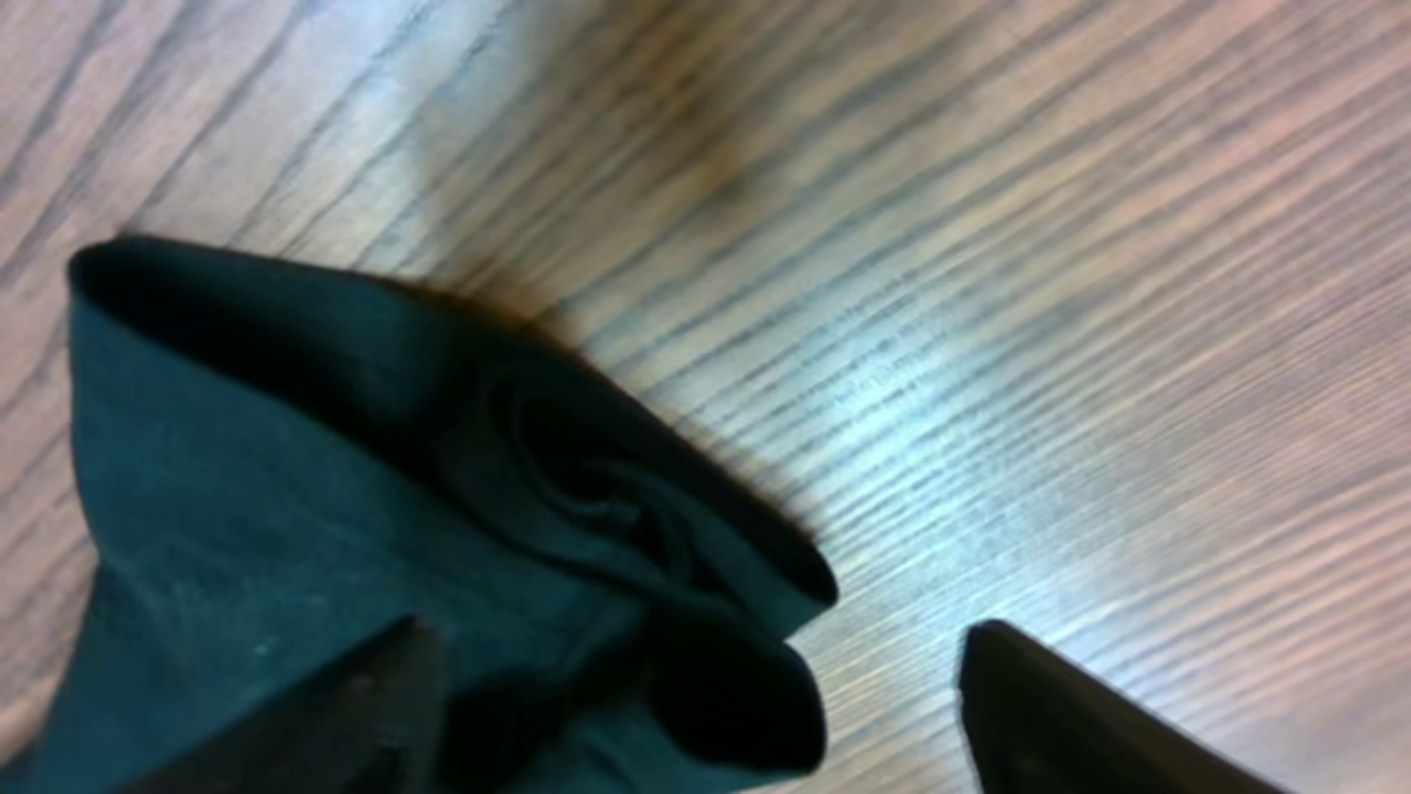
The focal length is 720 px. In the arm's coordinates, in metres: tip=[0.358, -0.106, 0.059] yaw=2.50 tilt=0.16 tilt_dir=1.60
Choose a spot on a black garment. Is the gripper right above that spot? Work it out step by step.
Black garment: pixel (360, 464)
Going straight down, the gripper lands at: (669, 396)
Gap right in the image ≈ -0.064 m
Gap up in the image ≈ -0.011 m
Image right, in the arm's axes = (cos(yaw), sin(yaw)) = (cos(2.50), sin(2.50)) = (-0.801, 0.598)
Image up, in the arm's axes = (-sin(yaw), cos(yaw)) = (-0.598, -0.801)
Move = gap right * image right + gap up * image up = -0.064 * (-0.801, 0.598) + (-0.011) * (-0.598, -0.801) = (0.058, -0.029) m
New position = tip + move = (0.358, -0.106) + (0.058, -0.029) = (0.416, -0.135) m
Distance to move = sqrt(0.058^2 + (-0.029)^2) = 0.065 m
Lined up (within 0.02 m)? 0.065 >= 0.02, so no
